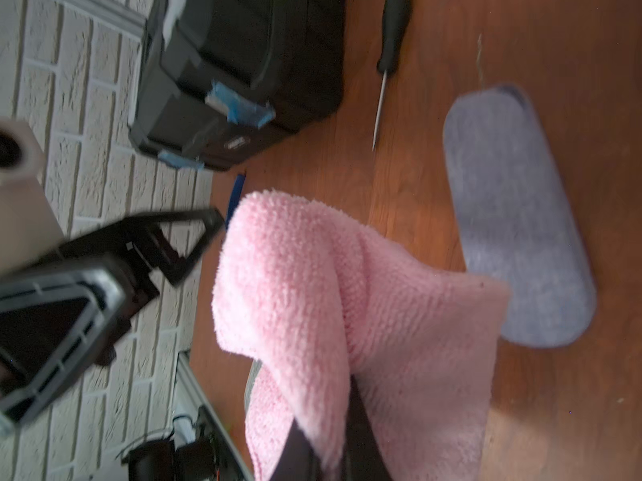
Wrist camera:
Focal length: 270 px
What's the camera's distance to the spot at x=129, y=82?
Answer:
roughly 0.647 m
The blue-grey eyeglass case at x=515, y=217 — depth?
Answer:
roughly 0.159 m
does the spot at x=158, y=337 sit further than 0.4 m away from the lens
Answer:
yes
